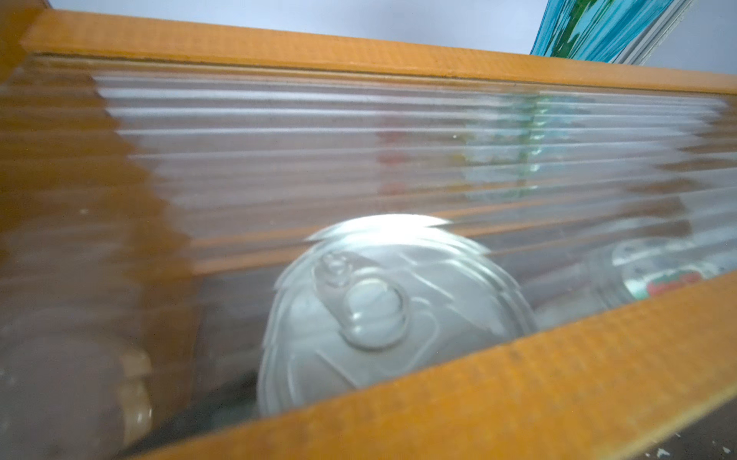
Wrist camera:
What's the camera depth reading for the point at (621, 80)? I need it in millimetres.
=> 153
What's the camera's distance to the point at (561, 405)? I need it in millimetres.
=> 43
In this image, which is closer: the point at (579, 364) or the point at (674, 97)?
=> point at (579, 364)
How much distance separates the camera from the point at (110, 19)? I need it in millimetres.
=> 88
depth check: the point at (677, 411) vs the point at (586, 15), which is farther
=> point at (586, 15)
